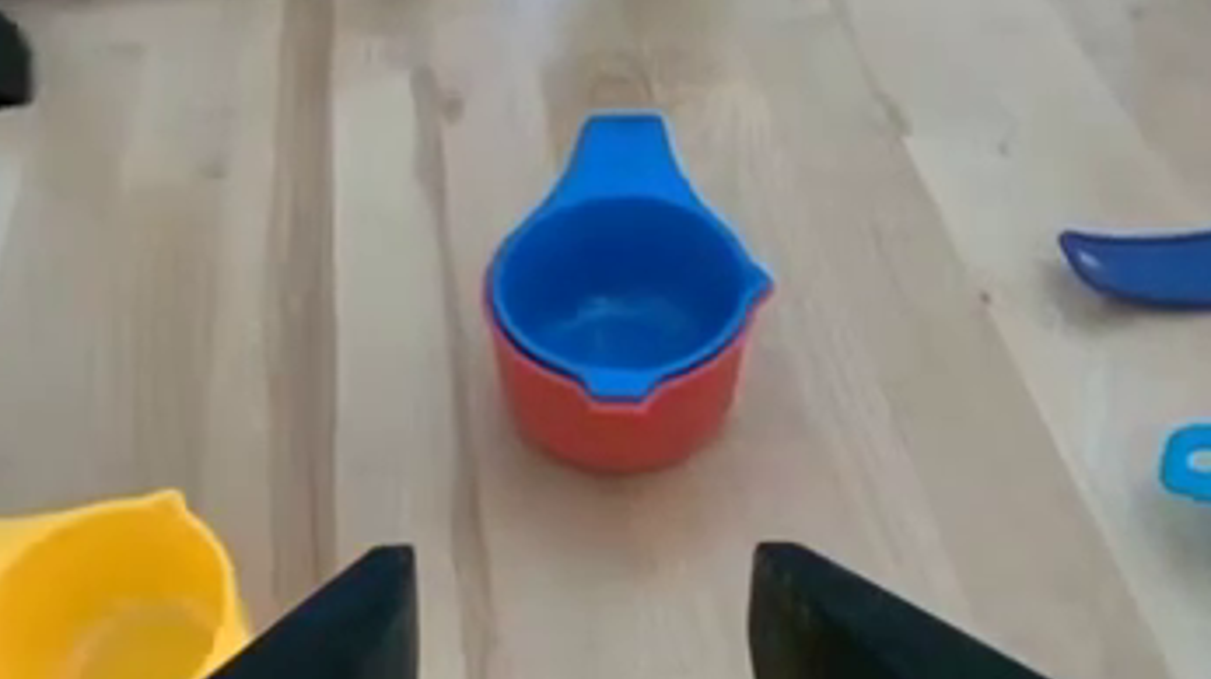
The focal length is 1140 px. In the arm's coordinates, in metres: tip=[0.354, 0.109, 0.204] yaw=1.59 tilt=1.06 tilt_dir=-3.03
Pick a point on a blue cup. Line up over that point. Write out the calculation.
Blue cup: pixel (624, 285)
Going straight down, the gripper lands: below the image
Gap right in the image ≈ 0.014 m
Gap up in the image ≈ 0.223 m
Image right, in the arm's axes = (cos(yaw), sin(yaw)) = (cos(1.59), sin(1.59)) = (-0.019, 1.000)
Image up, in the arm's axes = (-sin(yaw), cos(yaw)) = (-1.000, -0.019)
Move = gap right × image right + gap up × image up = 0.014 × (-0.019, 1.000) + 0.223 × (-1.000, -0.019) = (-0.223, 0.010) m
New position = tip + move = (0.354, 0.109) + (-0.223, 0.010) = (0.131, 0.119) m
Distance to move = √((-0.223)² + 0.010²) = 0.223 m
Lined up before moving (within 0.02 m)? 0.223 ≥ 0.02, so no
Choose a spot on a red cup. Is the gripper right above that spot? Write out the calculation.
Red cup: pixel (614, 425)
Going straight down, the gripper lands: below the image
Gap right in the image ≈ 0.007 m
Gap up in the image ≈ 0.157 m
Image right, in the arm's axes = (cos(yaw), sin(yaw)) = (cos(1.59), sin(1.59)) = (-0.019, 1.000)
Image up, in the arm's axes = (-sin(yaw), cos(yaw)) = (-1.000, -0.019)
Move = gap right × image right + gap up × image up = 0.007 × (-0.019, 1.000) + 0.157 × (-1.000, -0.019) = (-0.157, 0.004) m
New position = tip + move = (0.354, 0.109) + (-0.157, 0.004) = (0.197, 0.113) m
Distance to move = √((-0.157)² + 0.004²) = 0.157 m
Lined up (within 0.02 m)? 0.157 ≥ 0.02, so no
